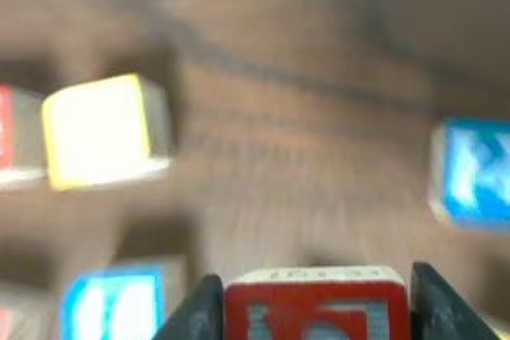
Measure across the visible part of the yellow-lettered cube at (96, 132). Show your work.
Real size ≈ 4.2 cm
Endpoints: (47, 141), (169, 121)
Apparent size = √((169 − 47)² + (141 − 121)²) = 124 px
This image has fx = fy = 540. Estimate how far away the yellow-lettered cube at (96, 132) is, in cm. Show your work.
Distance = focal length × real size / apparent size = 540 × 4.2 / 124 = 18.3 cm
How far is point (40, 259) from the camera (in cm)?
20.4
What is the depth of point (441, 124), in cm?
20.0
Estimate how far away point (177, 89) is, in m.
0.209
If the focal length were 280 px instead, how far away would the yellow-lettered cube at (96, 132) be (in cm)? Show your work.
Distance = focal length × real size / apparent size = 280 × 4.2 / 124 = 9.5 cm
